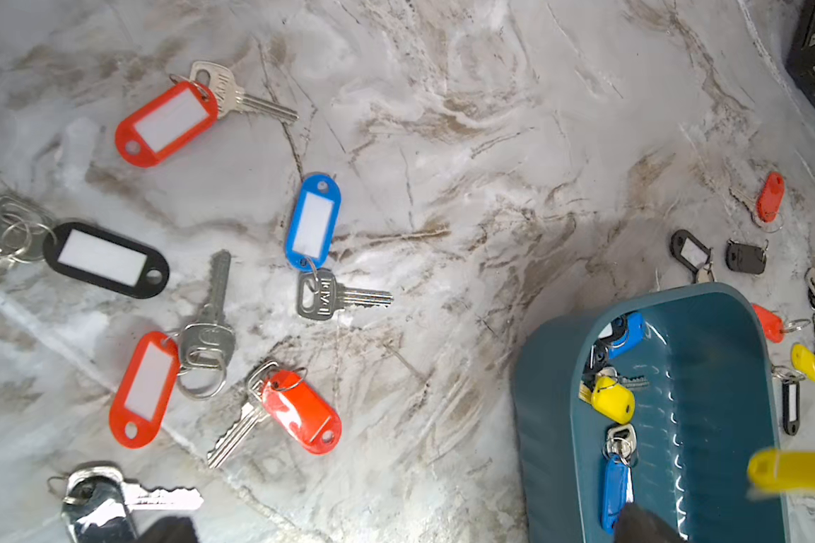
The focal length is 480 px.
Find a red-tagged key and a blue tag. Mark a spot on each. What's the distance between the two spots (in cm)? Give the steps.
Red-tagged key: at (177, 117), depth ≈ 22.0 cm
Blue tag: at (319, 196), depth ≈ 24.6 cm
Difference across the image ≈ 6.8 cm
Depth difference = 24.6 − 22.0 = 2.6 cm
Total distance = √(difference across the image² + depth difference²) = √(6.8² + 2.6²) = 7.3 cm
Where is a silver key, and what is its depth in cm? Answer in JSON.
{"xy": [319, 284], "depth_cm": 24.5}
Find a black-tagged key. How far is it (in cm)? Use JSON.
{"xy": [92, 255], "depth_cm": 20.3}
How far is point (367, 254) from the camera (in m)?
0.260
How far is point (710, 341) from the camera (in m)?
0.321
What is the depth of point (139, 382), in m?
0.195
